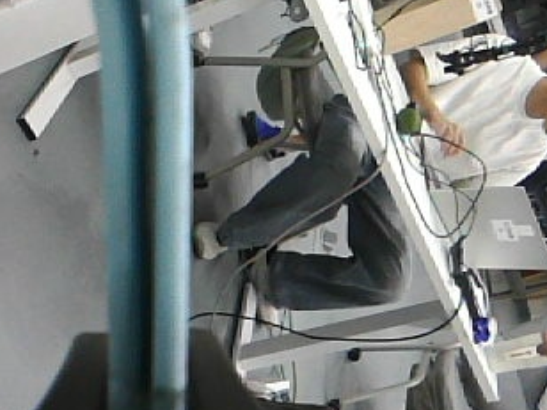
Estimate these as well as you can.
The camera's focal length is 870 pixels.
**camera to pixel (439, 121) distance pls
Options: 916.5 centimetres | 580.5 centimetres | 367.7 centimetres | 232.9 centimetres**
232.9 centimetres

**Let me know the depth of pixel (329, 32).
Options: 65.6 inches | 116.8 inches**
65.6 inches

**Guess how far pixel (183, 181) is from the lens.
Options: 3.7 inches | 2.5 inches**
3.7 inches

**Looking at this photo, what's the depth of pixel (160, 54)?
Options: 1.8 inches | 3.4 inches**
3.4 inches

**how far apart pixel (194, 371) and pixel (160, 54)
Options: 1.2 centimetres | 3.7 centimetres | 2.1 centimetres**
3.7 centimetres

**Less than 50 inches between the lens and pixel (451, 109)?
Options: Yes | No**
No

